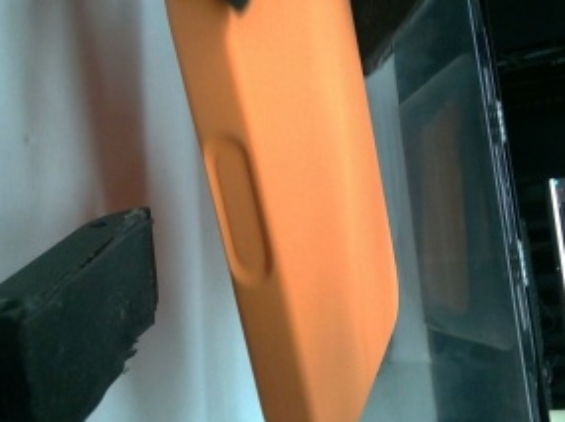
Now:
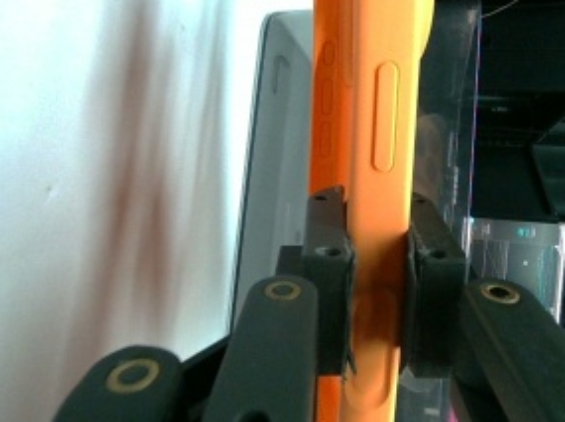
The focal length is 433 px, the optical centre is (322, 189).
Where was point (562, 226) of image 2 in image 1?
out of view
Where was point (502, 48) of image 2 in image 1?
out of view
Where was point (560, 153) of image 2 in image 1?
out of view
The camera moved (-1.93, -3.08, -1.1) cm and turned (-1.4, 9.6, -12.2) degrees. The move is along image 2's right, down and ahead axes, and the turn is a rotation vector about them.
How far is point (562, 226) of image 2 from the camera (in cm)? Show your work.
Same point in image 1: out of view, so can't triangulate
Estimated depth ≈ 150.4 cm
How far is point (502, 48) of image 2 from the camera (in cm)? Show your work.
Same point in image 1: out of view, so can't triangulate
Estimated depth ≈ 142.4 cm
